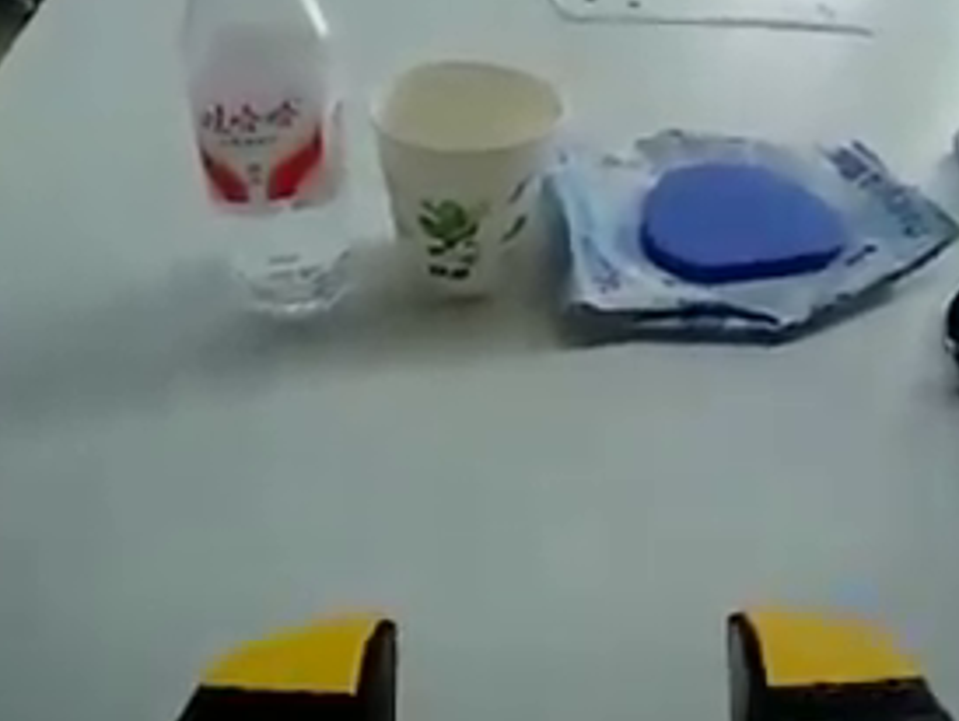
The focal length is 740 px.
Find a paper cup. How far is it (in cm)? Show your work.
Location: (439, 110)
Edge pixels: (469, 64), (469, 295)
Size in the image = 295 − 64 = 231 px
Actual size ≈ 9.7 cm
Depth = focal length × actual size / size in the image = 740 × 9.7 / 231 = 31.1 cm
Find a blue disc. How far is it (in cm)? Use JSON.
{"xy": [726, 225], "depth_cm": 34.9}
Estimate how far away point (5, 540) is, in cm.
20.1
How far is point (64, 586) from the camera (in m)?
0.196
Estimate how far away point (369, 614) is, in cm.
21.2
